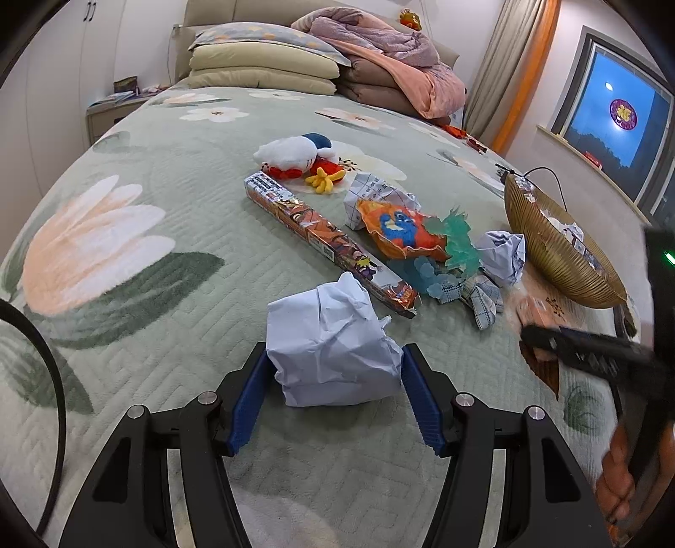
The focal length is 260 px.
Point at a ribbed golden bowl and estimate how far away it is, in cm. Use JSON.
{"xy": [552, 253], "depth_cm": 21.4}
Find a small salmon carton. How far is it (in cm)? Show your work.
Pixel: (273, 197)
Opposite edges: (324, 255), (342, 231)
Apparent span = √((342 - 324)² + (255 - 231)²) = 30 px
Actual span ≈ 2.0 cm
Depth = focal length · actual span / apparent span = 260 · 2.0 / 30 = 17.3 cm
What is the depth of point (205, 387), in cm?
9.9
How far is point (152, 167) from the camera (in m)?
0.208
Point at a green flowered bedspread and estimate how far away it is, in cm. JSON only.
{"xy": [146, 267], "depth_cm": 13.1}
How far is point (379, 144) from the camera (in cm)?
42.2
